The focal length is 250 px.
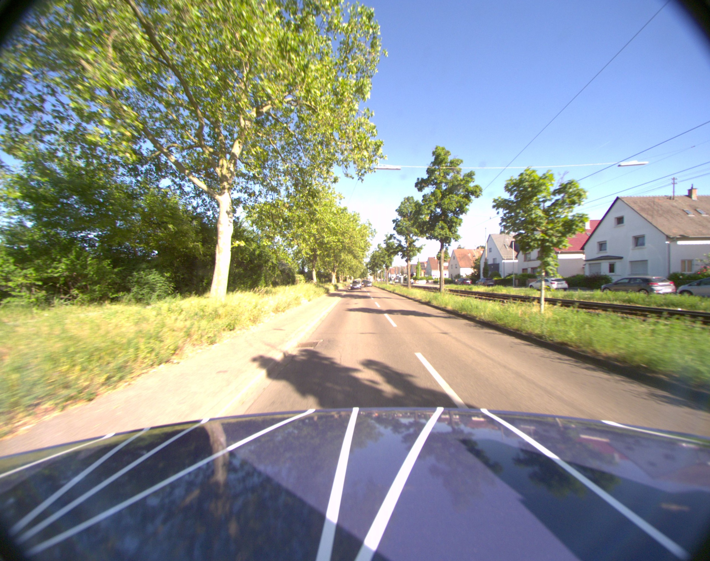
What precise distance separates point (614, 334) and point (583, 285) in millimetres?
28563

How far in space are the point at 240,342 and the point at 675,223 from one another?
42.2 m

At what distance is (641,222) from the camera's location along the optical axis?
2683 centimetres

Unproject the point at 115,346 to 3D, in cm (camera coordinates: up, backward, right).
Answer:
(-97, -381, -368)

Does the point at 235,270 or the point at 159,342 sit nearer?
the point at 159,342

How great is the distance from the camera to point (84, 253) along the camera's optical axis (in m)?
10.6

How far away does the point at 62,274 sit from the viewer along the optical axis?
8.59m

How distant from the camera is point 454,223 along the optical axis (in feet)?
48.9

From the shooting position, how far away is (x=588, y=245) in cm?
3308

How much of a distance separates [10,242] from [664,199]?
5211 centimetres

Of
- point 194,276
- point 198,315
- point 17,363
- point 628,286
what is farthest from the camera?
point 628,286

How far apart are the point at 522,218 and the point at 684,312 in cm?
981

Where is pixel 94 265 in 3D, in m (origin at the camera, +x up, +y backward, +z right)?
(0.65, -9.32, -9.81)

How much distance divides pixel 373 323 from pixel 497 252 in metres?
54.4

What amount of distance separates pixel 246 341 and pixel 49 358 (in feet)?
11.5

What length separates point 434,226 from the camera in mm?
17928

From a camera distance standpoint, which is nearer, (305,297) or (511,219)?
(511,219)

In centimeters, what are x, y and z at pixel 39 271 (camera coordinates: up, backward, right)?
(40, -824, -1048)

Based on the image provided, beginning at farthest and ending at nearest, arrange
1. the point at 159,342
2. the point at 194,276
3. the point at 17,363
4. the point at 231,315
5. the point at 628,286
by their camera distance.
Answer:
the point at 628,286 → the point at 194,276 → the point at 231,315 → the point at 159,342 → the point at 17,363

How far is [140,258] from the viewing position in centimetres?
1253

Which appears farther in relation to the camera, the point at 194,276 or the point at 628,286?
the point at 628,286

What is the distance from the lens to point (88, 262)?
9.53 metres

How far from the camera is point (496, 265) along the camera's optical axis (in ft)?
176
